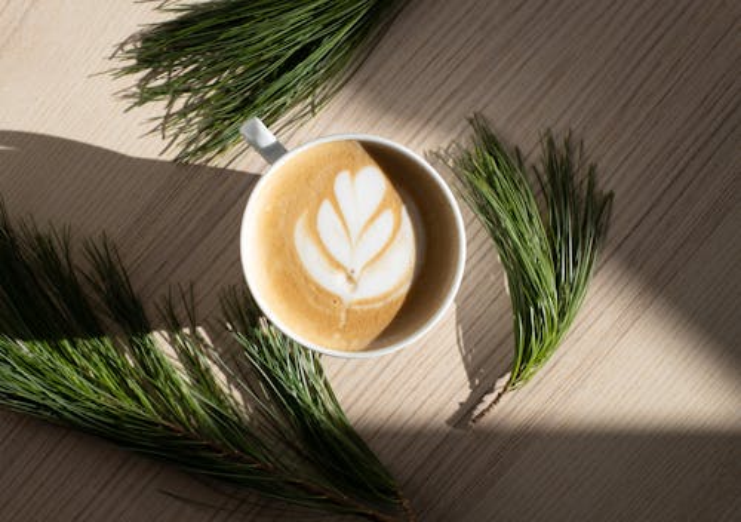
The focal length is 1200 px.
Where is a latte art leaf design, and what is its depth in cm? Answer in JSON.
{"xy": [357, 240], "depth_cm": 49.3}
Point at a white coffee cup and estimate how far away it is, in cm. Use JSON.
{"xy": [252, 209], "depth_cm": 48.2}
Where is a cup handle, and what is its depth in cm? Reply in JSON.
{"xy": [263, 140], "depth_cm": 47.2}
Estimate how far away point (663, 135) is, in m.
0.519
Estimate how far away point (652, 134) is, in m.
0.518
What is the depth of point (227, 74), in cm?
51.2
